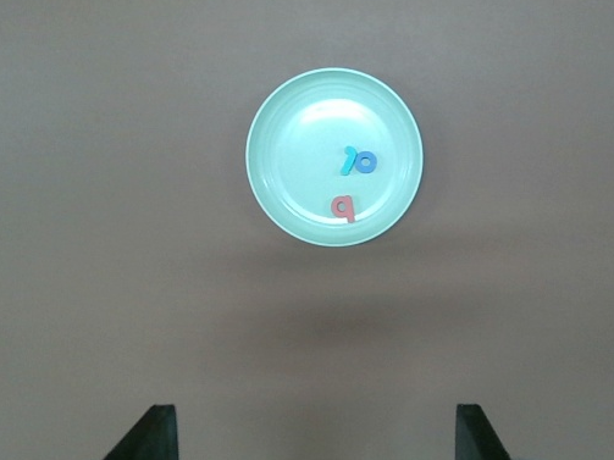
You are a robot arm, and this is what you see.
- What advance is still needed to bring the fingertips level with the green plate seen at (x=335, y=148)? Give it in millimeters. No need to be exact. Reply in plain English.
- Something like 393 millimeters.
- For the tool to point directly at the green plate, does it move up or down in the camera picture? Reply in plain English.
- Should be up.
